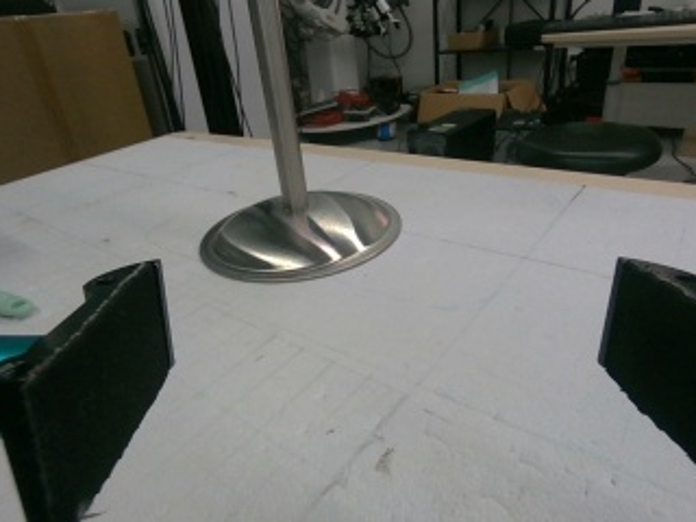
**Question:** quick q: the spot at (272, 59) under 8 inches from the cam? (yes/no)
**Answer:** No

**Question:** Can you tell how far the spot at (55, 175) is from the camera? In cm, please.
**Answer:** 57.3 centimeters

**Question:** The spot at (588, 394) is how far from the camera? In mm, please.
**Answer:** 184 millimeters

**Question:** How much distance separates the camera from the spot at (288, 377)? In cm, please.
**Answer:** 20.9 centimeters

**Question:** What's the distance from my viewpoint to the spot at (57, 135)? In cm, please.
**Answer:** 157.6 centimeters

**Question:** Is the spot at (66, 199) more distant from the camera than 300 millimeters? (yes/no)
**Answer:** Yes

